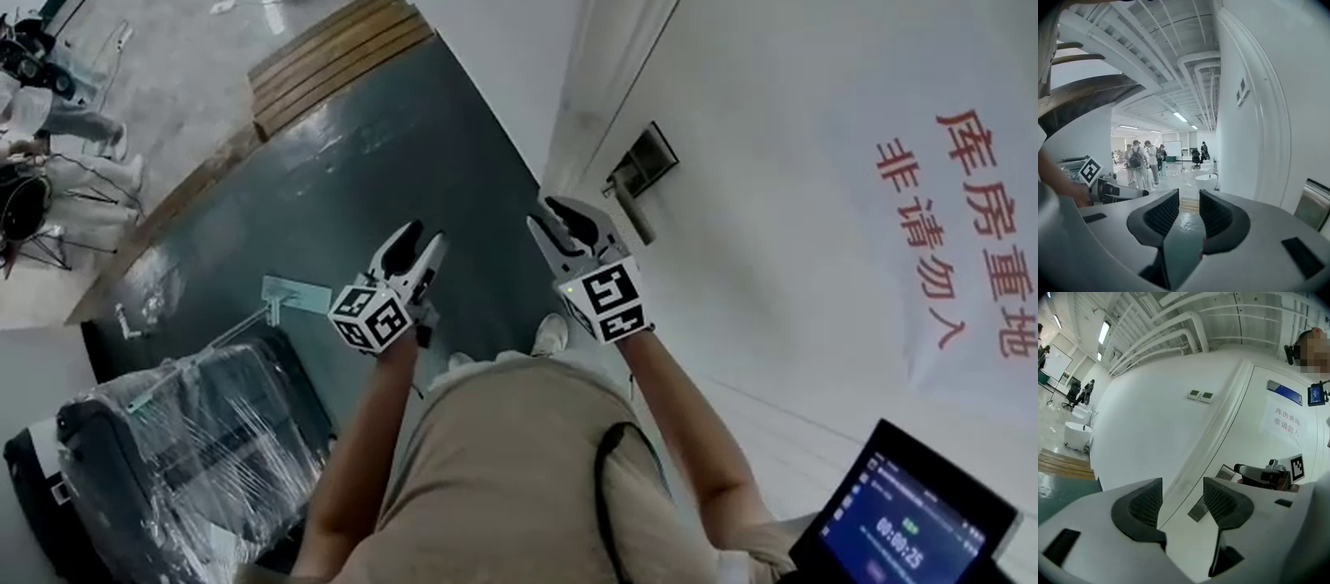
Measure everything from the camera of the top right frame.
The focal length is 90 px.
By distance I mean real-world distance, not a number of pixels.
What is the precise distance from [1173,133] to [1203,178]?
2.97 m

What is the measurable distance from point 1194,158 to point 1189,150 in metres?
0.53

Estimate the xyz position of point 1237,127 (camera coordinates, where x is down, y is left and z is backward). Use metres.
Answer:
(-0.134, -0.382, -0.539)

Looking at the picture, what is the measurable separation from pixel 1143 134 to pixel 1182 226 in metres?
4.50

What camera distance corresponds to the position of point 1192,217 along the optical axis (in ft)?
4.06

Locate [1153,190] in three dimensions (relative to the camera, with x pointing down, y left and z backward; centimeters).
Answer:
(149.2, 104.6, -263.9)

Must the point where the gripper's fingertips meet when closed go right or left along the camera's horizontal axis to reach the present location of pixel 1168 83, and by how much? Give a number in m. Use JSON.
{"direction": "left", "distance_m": 0.303}

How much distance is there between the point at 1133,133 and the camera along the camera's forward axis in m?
4.18

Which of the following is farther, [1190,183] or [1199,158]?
[1199,158]

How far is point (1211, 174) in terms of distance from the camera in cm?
254.6

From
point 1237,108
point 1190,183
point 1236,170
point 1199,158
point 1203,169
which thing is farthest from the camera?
point 1199,158

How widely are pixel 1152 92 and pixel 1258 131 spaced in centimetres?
196.8

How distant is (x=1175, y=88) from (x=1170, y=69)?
52.3cm

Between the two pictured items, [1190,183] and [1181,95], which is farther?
[1190,183]

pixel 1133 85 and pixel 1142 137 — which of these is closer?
pixel 1133 85

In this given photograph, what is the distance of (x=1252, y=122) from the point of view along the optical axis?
30.4cm

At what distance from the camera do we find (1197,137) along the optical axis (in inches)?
176.62

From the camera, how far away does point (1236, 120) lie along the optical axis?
0.56m

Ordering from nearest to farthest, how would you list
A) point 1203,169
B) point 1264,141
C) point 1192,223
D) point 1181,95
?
point 1264,141
point 1192,223
point 1181,95
point 1203,169

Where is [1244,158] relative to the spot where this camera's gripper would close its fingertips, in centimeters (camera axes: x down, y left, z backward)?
(1.9, -34.9, -32.3)

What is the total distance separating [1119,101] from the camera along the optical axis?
5.838 feet

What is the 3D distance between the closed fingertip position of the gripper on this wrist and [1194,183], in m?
3.23

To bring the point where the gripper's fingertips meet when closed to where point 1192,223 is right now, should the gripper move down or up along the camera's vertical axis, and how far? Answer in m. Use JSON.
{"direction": "down", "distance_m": 1.182}

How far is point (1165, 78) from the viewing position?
4.602 feet

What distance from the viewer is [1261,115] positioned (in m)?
0.19

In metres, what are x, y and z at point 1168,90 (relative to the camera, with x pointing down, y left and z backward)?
(-1.108, 0.324, -1.552)

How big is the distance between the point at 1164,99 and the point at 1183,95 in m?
0.58
